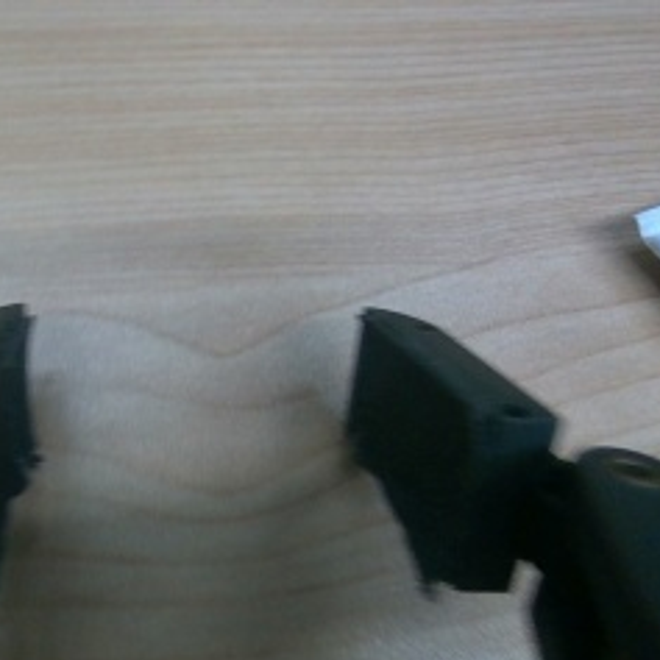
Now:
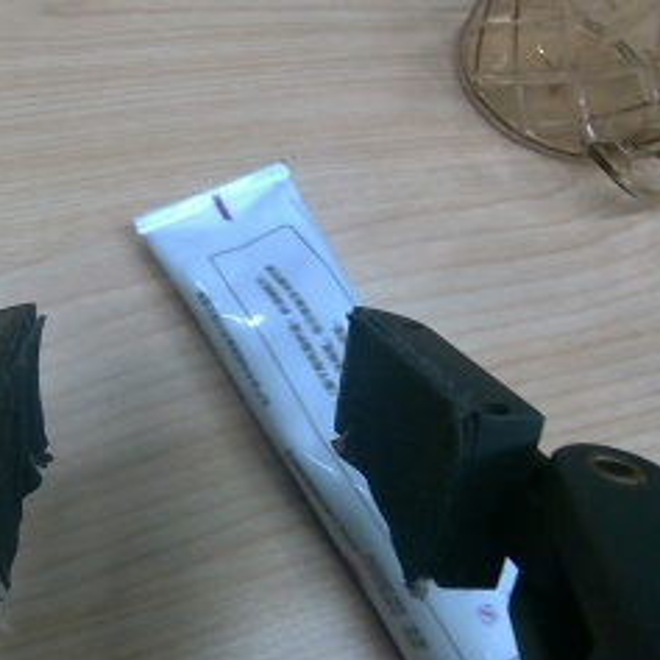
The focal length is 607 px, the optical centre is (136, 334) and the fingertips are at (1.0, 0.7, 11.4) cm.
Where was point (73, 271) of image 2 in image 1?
[533, 280]
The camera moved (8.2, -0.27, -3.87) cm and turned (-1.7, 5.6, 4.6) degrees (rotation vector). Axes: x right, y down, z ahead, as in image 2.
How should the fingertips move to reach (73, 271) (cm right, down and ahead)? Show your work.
In image 1: (533, 280)
Lens distortion: small
Corrected for the turn = (533, 280) rotated by (1.7, -5.6, -4.6) degrees = (449, 238)
Shift in x = 449 - 73 = 376 px
Pixels from centre = 449 - 136 = 313 px
Depth = (focal length · move right - pixels from centre · move ahead) / shift = (607 · 8.2 - 313 · (-3.87)) / 376 = (4977.4 - (-1211.31)) / 376 = 6188.71 / 376 = 16.5 cm
Right of the camera = (x - centre x) · depth / focal length = (73 - 136) · 16.5 / 607 = -1.7 cm
Down from the camera = (y - centre y) · depth / focal length = (271 - 334) · 16.5 / 607 = -1.7 cm
From the fingertips = (right, down, depth) - fingertips = (-1.7, -1.7, 16.5) - (1.0, 0.7, 11.4) = (-2.7, -2.4, 5.1) cm
Between the fingers? no
